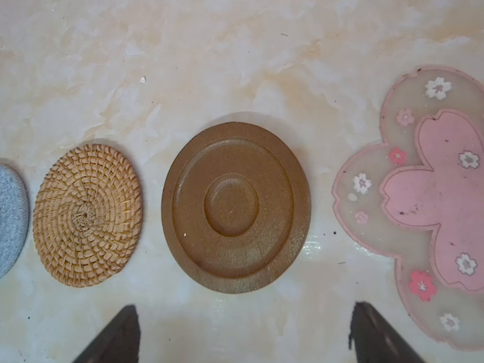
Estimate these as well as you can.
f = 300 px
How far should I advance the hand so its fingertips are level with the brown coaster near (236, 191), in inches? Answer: 4.7
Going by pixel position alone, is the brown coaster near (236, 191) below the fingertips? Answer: No.
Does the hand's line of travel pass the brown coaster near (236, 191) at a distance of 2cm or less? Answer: No.
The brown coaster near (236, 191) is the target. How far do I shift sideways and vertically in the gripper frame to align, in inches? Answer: left: 0.2; down: 1.2
